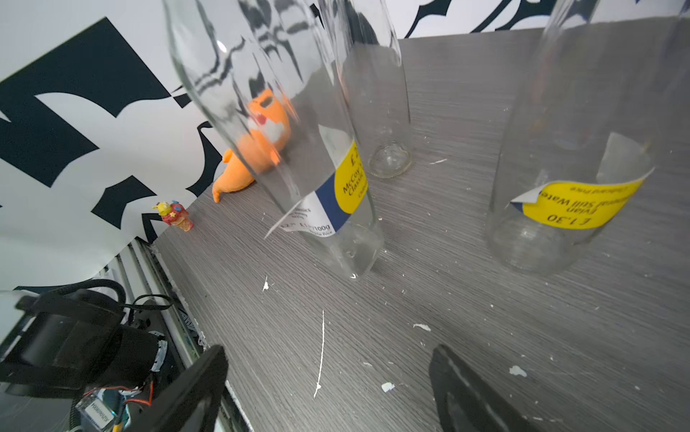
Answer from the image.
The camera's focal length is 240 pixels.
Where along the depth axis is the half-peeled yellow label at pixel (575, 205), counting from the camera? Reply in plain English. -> The half-peeled yellow label at pixel (575, 205) lies at roughly 142 mm from the camera.
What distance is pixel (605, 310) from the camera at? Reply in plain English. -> The camera is separated from pixel (605, 310) by 193 mm.
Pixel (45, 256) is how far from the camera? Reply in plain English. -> The estimated depth of pixel (45, 256) from the camera is 440 mm.
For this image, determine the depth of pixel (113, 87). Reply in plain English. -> Seen from the camera, pixel (113, 87) lies at a depth of 433 mm.
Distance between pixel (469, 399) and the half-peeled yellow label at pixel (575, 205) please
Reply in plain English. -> Pixel (469, 399) and the half-peeled yellow label at pixel (575, 205) sit about 137 mm from each other.
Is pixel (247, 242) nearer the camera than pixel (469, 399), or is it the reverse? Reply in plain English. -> Of the two, pixel (247, 242) and pixel (469, 399), the one nearest the camera is pixel (469, 399).
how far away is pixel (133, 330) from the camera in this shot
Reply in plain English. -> Pixel (133, 330) sits 291 mm from the camera.
